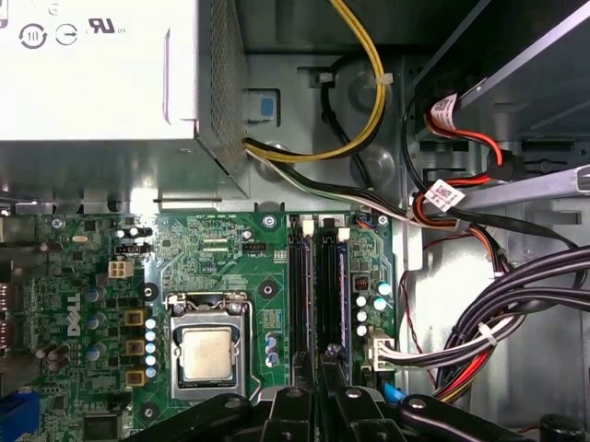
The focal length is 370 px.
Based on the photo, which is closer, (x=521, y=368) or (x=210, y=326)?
(x=210, y=326)

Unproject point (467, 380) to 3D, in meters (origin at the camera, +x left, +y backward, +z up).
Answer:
(-0.088, -0.183, -0.078)

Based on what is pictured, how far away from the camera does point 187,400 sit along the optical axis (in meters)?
0.23

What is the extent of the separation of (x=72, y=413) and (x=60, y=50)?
0.23 metres

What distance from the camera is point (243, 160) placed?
21.5cm

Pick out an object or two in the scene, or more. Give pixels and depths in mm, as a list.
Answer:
- processor socket [207,354]: 226 mm
- power supply [102,75]: 92 mm

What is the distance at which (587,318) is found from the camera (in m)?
0.26

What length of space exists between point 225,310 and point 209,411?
121 millimetres

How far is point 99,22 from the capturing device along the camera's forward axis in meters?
0.09

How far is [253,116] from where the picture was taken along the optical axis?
24.7 cm

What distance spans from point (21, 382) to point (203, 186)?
170 mm

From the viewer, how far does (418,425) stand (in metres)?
0.10

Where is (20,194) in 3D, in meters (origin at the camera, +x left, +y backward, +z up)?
(0.156, -0.206, 0.018)

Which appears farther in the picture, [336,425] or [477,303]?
[477,303]

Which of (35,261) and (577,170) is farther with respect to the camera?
(35,261)

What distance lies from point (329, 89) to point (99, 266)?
0.19 m

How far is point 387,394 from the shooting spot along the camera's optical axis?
8.36 inches

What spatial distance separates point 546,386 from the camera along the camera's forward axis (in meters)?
0.26
